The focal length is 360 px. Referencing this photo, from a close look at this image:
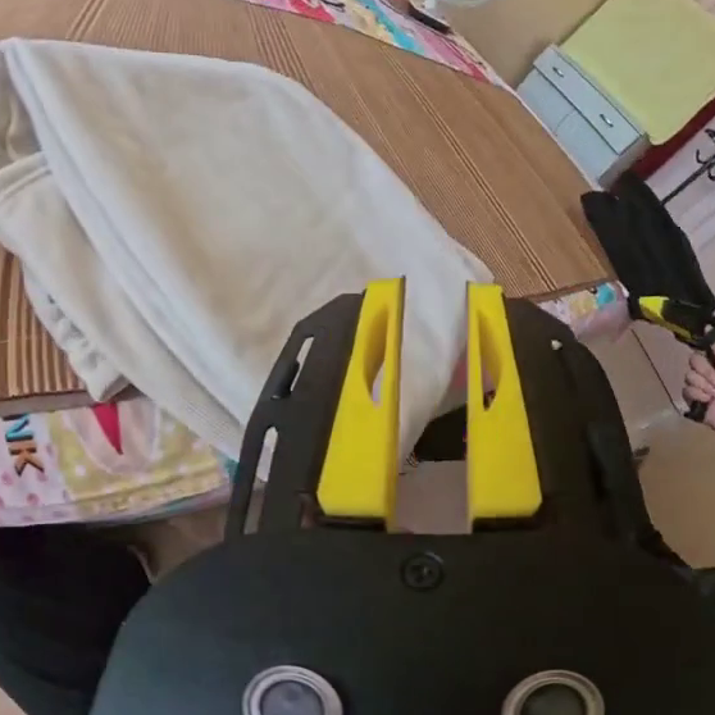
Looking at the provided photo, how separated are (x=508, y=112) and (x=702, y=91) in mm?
1301

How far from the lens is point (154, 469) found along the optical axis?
0.210 meters

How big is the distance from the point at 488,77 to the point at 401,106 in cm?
65.6

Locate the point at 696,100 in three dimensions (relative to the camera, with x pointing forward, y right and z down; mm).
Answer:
(869, 1553, -1167)

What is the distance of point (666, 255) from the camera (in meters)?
0.539

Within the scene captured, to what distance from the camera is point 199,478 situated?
22.3 cm

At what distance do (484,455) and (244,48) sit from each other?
62.9 cm

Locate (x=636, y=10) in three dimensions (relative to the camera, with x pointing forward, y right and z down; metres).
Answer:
(0.866, 1.349, -1.758)

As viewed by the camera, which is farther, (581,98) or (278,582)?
(581,98)

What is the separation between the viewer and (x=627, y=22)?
93.4 cm

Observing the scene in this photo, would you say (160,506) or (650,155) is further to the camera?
(650,155)

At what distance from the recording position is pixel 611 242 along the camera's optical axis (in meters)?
0.626

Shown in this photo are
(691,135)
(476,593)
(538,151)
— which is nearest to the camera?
(476,593)

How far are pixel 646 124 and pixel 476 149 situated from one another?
144.7 cm

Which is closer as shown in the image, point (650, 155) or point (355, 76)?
point (355, 76)

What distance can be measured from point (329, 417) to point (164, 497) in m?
0.191

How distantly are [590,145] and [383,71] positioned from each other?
141.7 cm

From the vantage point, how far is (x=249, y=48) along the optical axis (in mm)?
419

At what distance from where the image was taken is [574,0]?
98.9 cm

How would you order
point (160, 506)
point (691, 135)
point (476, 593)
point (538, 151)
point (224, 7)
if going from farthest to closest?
point (691, 135) > point (538, 151) > point (224, 7) > point (160, 506) > point (476, 593)

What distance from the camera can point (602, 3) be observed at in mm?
978

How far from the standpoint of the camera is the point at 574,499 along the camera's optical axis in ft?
0.197

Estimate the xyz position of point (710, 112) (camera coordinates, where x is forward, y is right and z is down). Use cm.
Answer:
(92.0, 175.3, -119.7)
